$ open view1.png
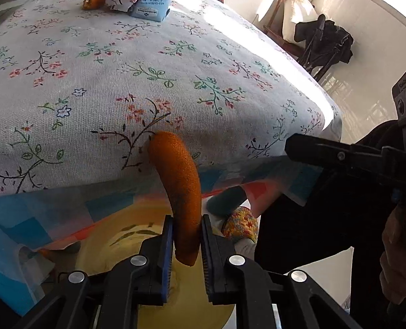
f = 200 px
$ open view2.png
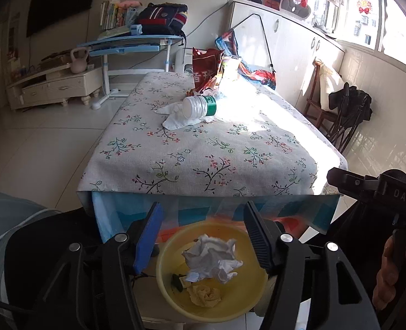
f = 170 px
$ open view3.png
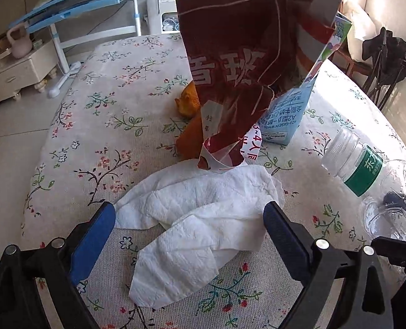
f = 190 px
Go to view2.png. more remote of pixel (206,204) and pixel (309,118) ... pixel (309,118)
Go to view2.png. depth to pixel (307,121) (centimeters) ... 39.9
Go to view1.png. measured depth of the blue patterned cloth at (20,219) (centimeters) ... 12.2
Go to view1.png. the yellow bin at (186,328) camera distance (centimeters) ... 23.0
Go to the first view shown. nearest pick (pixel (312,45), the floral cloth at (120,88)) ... floral cloth at (120,88)
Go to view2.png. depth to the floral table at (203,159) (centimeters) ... 21.8
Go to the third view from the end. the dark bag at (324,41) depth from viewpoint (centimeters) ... 91.0
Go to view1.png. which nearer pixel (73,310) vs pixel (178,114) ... pixel (73,310)
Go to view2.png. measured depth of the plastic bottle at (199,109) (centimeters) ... 26.2
